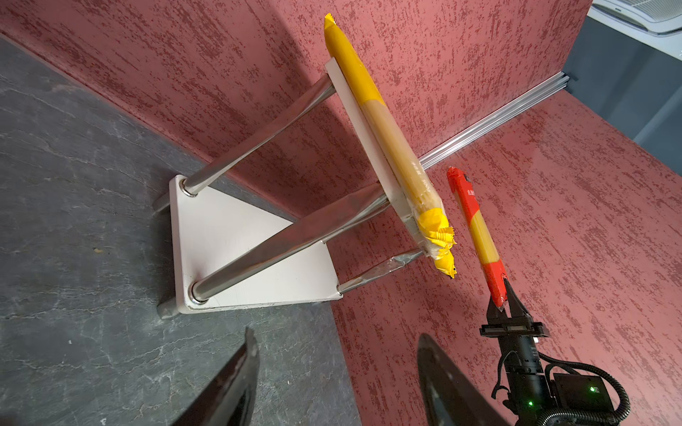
[request] Estimate, in the real 3D scene, the distance from pixel <477, 124> to pixel <104, 206>.
1: 647 mm
2: 945 mm
[reply] 2
[request] What distance is pixel <104, 206> from the camera at?
1: 323 mm
2: 644 mm
[reply] 1
[request] How far into the scene is pixel <177, 298>, counting from the camera?
1: 637 mm
2: 139 mm
3: 65 mm
4: 297 mm
[reply] 4
[request] Depth to pixel <274, 389>, please.
1: 231 mm
2: 429 mm
3: 1483 mm
4: 798 mm
[reply] 2
